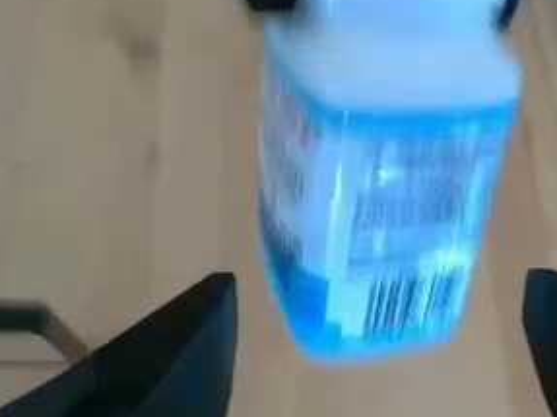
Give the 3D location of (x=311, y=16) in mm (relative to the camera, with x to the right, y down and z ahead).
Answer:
(5, -29, 93)

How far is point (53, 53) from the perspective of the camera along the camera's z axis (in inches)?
18.34

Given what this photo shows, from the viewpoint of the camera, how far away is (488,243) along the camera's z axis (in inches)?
17.52

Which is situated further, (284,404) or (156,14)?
(156,14)

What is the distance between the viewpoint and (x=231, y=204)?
0.44 meters

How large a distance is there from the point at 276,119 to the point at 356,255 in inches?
1.04

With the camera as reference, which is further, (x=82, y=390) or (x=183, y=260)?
(x=183, y=260)

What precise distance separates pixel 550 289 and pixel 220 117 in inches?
15.13

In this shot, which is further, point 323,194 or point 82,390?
point 323,194

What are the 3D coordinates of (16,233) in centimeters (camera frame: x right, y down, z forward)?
(-16.8, 1.6, 41.5)

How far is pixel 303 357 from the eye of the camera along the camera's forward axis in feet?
1.32

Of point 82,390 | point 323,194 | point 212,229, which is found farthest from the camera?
point 212,229

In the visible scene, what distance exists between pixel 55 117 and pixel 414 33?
0.40 metres

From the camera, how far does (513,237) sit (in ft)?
1.47

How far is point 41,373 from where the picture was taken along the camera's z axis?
34.2cm

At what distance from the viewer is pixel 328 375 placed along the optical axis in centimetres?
40.1

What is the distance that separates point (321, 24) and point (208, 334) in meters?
0.05

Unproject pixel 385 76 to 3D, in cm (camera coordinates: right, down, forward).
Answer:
(1.6, -2.0, 9.1)

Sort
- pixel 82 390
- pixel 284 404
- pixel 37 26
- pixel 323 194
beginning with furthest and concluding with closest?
1. pixel 37 26
2. pixel 284 404
3. pixel 323 194
4. pixel 82 390

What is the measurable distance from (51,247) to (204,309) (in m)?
0.35

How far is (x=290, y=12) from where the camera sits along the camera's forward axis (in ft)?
0.32

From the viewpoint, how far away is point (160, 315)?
0.284 feet

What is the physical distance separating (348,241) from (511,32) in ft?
1.58
